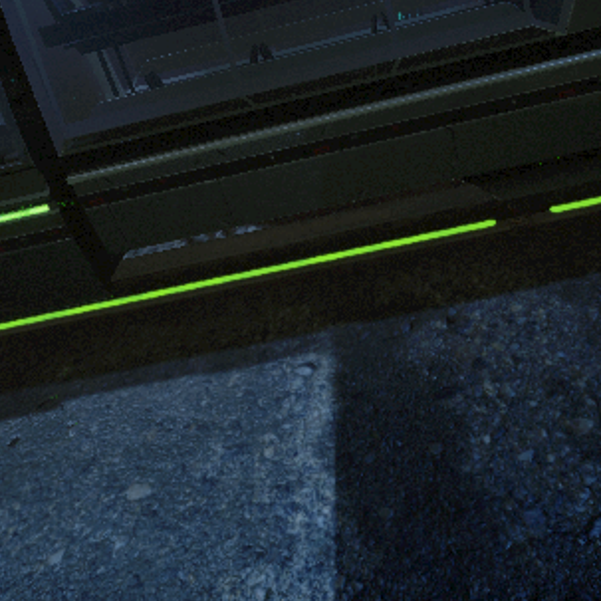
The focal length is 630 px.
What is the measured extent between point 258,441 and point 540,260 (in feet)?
14.9

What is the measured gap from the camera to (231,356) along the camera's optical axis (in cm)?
892

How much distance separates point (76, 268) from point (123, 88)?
48.8ft

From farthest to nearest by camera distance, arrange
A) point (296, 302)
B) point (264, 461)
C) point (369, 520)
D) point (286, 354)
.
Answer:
point (296, 302) > point (286, 354) > point (264, 461) > point (369, 520)

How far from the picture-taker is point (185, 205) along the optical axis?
808 centimetres

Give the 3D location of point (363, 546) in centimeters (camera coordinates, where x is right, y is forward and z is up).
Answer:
(58, 602, -215)

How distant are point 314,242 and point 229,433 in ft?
10.6

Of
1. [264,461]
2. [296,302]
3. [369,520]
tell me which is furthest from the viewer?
[296,302]

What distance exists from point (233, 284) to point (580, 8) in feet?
20.4

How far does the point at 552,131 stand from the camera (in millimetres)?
7304

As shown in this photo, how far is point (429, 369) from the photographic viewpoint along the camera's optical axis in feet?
25.0

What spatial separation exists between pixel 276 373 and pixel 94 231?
329cm

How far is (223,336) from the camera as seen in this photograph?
9.37m

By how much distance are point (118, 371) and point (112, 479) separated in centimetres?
205

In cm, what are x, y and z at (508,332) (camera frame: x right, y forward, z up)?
(255, 775, -35)

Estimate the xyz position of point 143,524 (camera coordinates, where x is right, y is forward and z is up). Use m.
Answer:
(-1.58, 6.96, -2.23)

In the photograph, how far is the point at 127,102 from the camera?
7534 mm

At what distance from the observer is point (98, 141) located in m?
8.04

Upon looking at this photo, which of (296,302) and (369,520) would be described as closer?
(369,520)

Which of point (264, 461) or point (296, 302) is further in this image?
point (296, 302)

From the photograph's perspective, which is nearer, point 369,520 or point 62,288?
point 369,520

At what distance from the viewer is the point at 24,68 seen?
7.88 meters

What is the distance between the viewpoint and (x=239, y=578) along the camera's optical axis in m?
6.14
